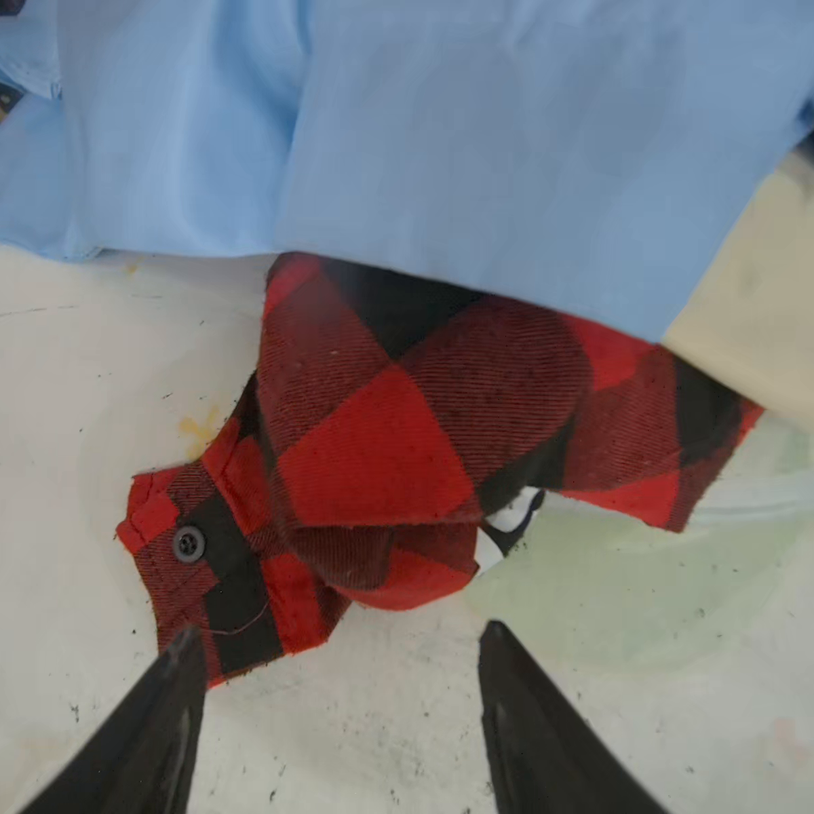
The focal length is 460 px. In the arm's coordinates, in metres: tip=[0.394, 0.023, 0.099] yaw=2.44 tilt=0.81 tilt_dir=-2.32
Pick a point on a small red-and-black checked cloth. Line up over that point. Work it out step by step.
Small red-and-black checked cloth: at (431, 397)
Going straight down, the gripper lands at: (332, 622)
Gap right in the picture ≈ 0.022 m
Gap up in the picture ≈ 0.053 m
Picture right, in the arm's axes = (cos(yaw), sin(yaw)) = (cos(2.44), sin(2.44)) = (-0.764, 0.645)
Picture up, in the arm's axes = (-sin(yaw), cos(yaw)) = (-0.645, -0.764)
Move = gap right × picture right + gap up × picture up = 0.022 × (-0.764, 0.645) + 0.053 × (-0.645, -0.764) = (-0.051, -0.026) m
Goal = tip + move = (0.394, 0.023) + (-0.051, -0.026) = (0.343, -0.003) m
Distance to move = √((-0.051)² + (-0.026)²) = 0.057 m
Lined up before the move (within 0.02 m)? 0.057 ≥ 0.02, so no
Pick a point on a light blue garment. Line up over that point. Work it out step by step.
Light blue garment: at (535, 150)
Going straight down, the gripper lands at: (332, 622)
Gap right in the picture ≈ 0.034 m
Gap up in the picture ≈ 0.085 m
Picture right, in the arm's axes = (cos(yaw), sin(yaw)) = (cos(2.44), sin(2.44)) = (-0.764, 0.645)
Picture up, in the arm's axes = (-sin(yaw), cos(yaw)) = (-0.645, -0.764)
Move = gap right × picture right + gap up × picture up = 0.034 × (-0.764, 0.645) + 0.085 × (-0.645, -0.764) = (-0.081, -0.043) m
Goal = tip + move = (0.394, 0.023) + (-0.081, -0.043) = (0.313, -0.020) m
Distance to move = √((-0.081)² + (-0.043)²) = 0.092 m
Lined up before the move (within 0.02 m)? 0.092 ≥ 0.02, so no
